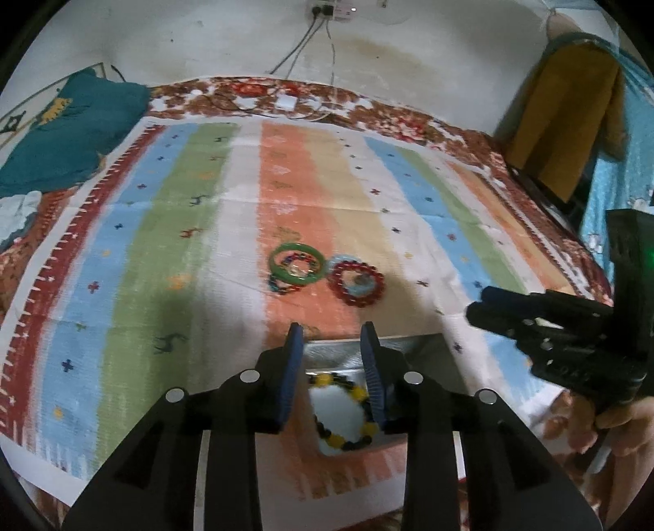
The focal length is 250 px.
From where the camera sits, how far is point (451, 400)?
0.064 metres

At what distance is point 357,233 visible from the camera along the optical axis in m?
0.402

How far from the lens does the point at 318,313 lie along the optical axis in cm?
28.8

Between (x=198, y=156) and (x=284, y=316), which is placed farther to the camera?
(x=198, y=156)

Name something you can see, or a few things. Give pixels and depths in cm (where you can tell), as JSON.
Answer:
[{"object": "yellow-and-dark beaded bracelet", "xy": [343, 411]}, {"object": "pale blue ring", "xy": [339, 259]}, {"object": "green bangle", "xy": [297, 266]}, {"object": "open grey metal box", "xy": [413, 347], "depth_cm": 23.4}, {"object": "red beaded bracelet", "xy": [358, 284]}, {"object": "striped woven bedspread", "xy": [172, 229], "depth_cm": 30.7}]

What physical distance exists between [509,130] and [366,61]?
39.11 inches

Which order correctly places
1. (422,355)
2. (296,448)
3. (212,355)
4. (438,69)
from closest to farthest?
1. (296,448)
2. (212,355)
3. (422,355)
4. (438,69)

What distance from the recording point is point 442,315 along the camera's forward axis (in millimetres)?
325

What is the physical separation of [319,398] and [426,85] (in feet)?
4.230

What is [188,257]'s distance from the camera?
0.930ft

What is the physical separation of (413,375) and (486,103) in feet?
5.039

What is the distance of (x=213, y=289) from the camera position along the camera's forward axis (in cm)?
26.7

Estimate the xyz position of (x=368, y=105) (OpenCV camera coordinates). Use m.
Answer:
(0.152, -0.677, 0.870)

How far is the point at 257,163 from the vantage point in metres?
0.471

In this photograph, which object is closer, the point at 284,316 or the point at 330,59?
the point at 284,316

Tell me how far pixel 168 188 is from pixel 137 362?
314 millimetres

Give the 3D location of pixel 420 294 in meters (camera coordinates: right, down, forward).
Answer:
(0.129, 0.035, 0.347)

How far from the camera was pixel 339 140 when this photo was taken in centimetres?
65.4
